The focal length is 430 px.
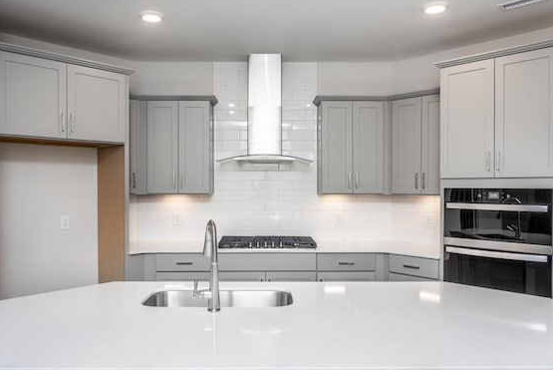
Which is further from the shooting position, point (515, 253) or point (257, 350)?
point (515, 253)

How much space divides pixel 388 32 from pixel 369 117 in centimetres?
80

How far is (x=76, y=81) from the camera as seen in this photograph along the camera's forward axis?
10.8ft

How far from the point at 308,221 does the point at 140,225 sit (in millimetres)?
1692

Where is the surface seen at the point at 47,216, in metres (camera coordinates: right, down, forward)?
(-1.97, 0.27, 3.64)

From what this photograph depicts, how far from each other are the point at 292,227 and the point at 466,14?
2374 millimetres

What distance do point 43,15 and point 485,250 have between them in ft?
12.0

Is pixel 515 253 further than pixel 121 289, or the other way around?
pixel 515 253

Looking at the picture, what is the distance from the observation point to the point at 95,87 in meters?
3.40

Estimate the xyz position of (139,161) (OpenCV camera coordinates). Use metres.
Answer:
(-1.26, -0.22, 3.92)

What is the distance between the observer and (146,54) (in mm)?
4035

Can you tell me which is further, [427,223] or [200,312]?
[427,223]

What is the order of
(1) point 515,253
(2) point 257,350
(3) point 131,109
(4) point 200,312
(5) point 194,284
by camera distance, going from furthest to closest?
(3) point 131,109 > (1) point 515,253 > (5) point 194,284 > (4) point 200,312 > (2) point 257,350

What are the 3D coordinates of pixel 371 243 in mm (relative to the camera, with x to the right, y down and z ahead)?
(918, 571, 4173)

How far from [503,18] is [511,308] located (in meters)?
2.33

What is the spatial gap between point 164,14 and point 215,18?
0.37 meters

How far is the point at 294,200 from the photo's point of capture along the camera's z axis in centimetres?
434

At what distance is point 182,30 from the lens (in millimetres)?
3427

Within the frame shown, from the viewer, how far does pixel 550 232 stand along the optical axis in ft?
9.59

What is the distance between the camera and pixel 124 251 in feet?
12.0

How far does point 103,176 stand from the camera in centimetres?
386

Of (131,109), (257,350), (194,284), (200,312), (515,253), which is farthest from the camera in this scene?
(131,109)

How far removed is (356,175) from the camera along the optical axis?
4.05 m
